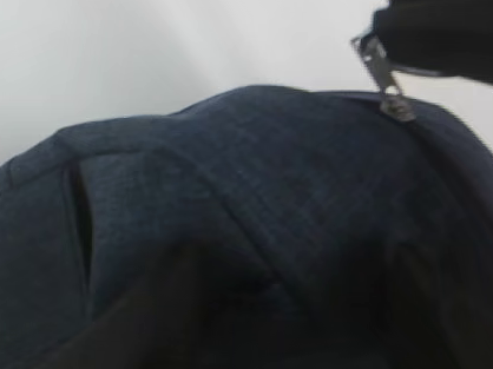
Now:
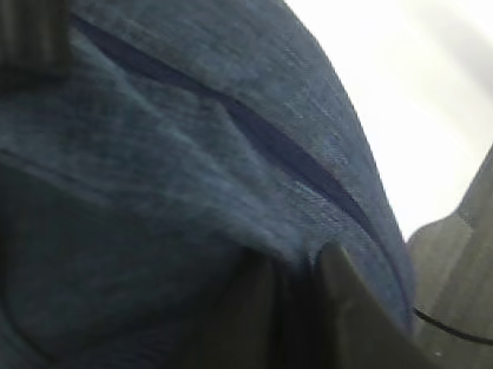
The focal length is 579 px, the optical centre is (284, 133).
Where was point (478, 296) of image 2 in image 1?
out of view
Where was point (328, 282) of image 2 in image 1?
on the gripper
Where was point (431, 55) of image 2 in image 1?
out of view
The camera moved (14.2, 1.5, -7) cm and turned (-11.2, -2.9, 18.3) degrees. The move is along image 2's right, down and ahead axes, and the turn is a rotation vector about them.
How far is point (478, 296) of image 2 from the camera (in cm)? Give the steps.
Same point in image 1: out of view, so can't triangulate
Estimated depth ≈ 145.9 cm
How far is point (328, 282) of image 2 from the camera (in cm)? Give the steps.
Same point in image 1: it moves with the camera, so can't triangulate
Estimated depth ≈ 10.0 cm
